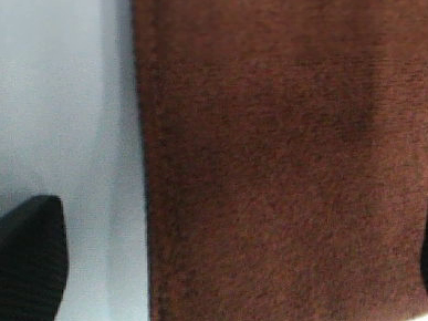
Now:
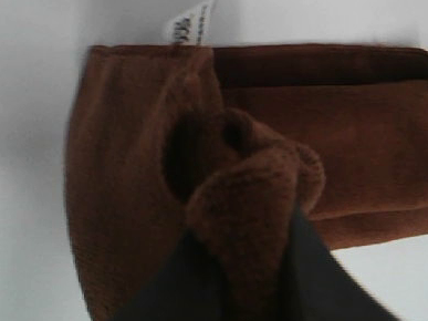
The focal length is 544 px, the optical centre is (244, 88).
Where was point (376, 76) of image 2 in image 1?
out of view
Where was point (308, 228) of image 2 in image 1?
on the gripper
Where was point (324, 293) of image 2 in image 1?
on the gripper
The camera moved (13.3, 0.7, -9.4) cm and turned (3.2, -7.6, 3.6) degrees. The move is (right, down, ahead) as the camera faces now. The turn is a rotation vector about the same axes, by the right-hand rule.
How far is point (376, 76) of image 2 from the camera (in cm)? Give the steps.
Match in image 1: out of view, so can't triangulate
Depth: about 27.6 cm
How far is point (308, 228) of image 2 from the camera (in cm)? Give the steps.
Match in image 1: it moves with the camera, so can't triangulate
Depth: about 9.9 cm
